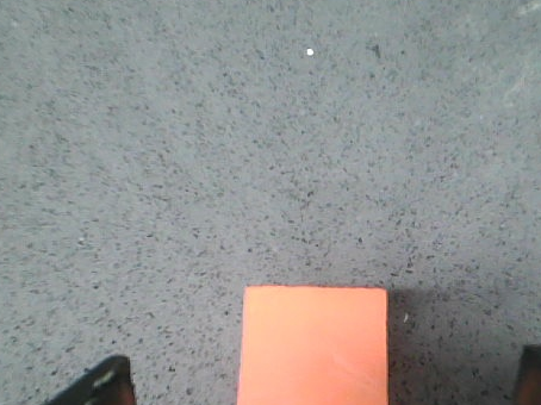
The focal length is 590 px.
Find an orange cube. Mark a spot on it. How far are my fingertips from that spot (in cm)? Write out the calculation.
Where the fingertips would meet: pixel (338, 396), depth ≈ 11.7 cm
Orange cube: pixel (313, 368), depth ≈ 23.2 cm
Ahead = object depth - fingertip depth = 23.2 - 11.7 = 11.5 cm
Right of the fingertips ≈ -0.7 cm
Down from the fingertips ≈ 2.1 cm
Straight-line distance = √(ahead² + right² + down²) = √(11.5² + (-0.7)² + 2.1²) = 11.7 cm
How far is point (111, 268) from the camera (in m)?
0.313
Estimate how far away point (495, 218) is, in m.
0.328
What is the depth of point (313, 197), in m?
0.332
